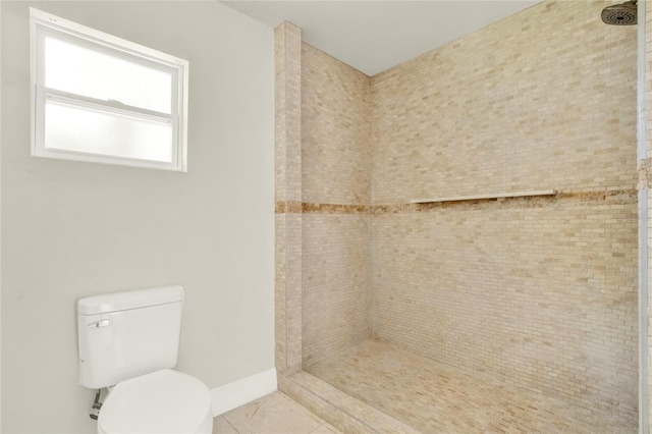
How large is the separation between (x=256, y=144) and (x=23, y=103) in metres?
1.25

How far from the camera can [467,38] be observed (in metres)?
2.58

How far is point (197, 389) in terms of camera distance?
144 cm

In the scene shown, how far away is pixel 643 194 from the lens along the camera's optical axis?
4.21ft

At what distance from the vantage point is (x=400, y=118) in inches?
120

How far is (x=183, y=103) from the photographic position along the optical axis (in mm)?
2016

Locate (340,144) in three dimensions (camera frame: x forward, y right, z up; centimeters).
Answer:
(303, 14, 70)

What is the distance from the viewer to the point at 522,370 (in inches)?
89.2

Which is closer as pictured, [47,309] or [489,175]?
[47,309]

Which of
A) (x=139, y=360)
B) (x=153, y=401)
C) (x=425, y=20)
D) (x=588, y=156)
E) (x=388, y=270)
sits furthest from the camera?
(x=388, y=270)

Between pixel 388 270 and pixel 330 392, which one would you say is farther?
pixel 388 270

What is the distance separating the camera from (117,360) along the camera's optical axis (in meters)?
1.55

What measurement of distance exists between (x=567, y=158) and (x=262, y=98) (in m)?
2.18

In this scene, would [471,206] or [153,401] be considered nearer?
[153,401]

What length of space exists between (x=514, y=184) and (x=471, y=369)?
4.89ft

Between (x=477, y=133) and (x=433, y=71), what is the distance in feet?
2.40

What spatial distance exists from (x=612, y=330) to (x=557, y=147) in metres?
1.21

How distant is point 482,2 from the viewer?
222 cm

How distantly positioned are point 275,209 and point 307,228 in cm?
39

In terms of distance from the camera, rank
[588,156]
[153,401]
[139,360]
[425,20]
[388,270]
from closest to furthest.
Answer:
[153,401], [139,360], [588,156], [425,20], [388,270]

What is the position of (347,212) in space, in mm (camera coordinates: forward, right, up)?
(3072, 214, 45)

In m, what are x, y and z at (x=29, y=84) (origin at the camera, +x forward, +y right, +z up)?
(1.50, -1.42, 0.63)

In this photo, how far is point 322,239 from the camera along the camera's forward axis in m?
2.85
